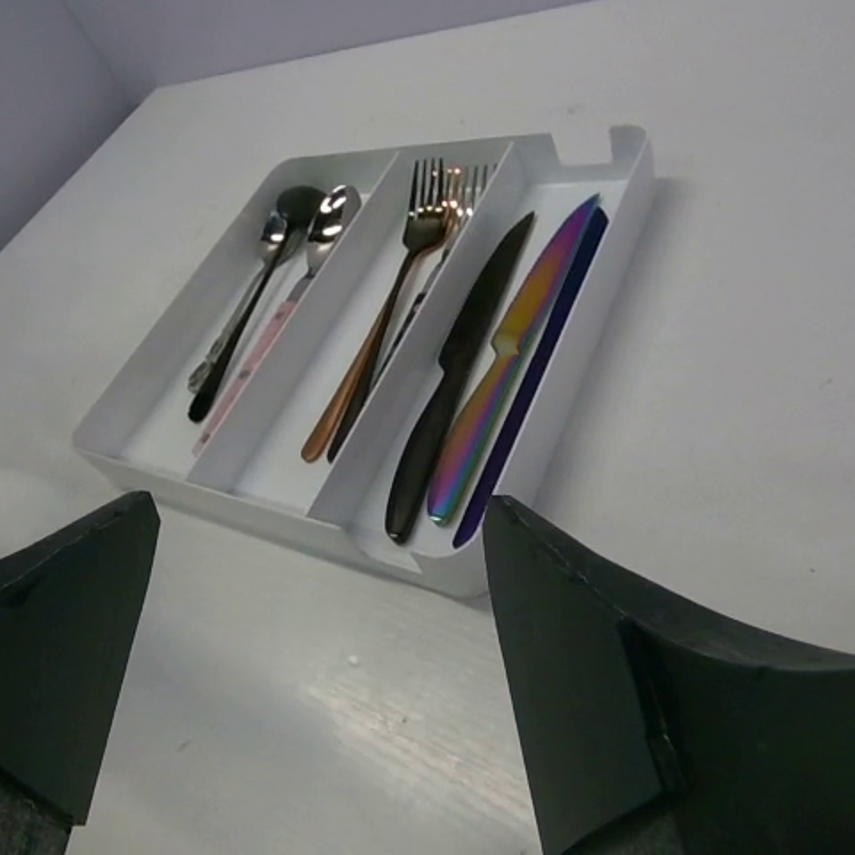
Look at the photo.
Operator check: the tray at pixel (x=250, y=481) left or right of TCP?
It's left for the tray at pixel (x=250, y=481).
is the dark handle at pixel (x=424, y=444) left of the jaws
no
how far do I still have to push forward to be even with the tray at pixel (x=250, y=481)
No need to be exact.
The tray at pixel (x=250, y=481): 0.13 metres.
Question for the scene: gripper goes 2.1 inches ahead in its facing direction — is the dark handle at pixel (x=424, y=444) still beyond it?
yes
